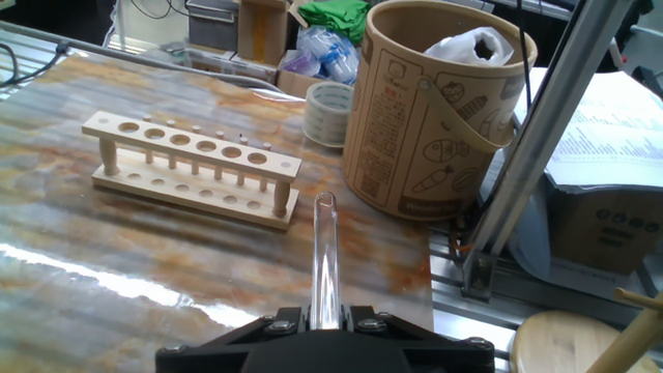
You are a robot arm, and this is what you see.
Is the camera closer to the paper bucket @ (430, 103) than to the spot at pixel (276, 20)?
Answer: yes
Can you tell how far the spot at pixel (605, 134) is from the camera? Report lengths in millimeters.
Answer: 571 millimeters
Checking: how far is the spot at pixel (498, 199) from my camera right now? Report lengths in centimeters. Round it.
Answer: 49 centimeters
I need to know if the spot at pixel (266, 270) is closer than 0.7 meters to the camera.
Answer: yes
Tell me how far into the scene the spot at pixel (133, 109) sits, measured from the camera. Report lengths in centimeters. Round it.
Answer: 69 centimeters
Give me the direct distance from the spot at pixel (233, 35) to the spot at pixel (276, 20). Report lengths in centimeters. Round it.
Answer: 22 centimeters
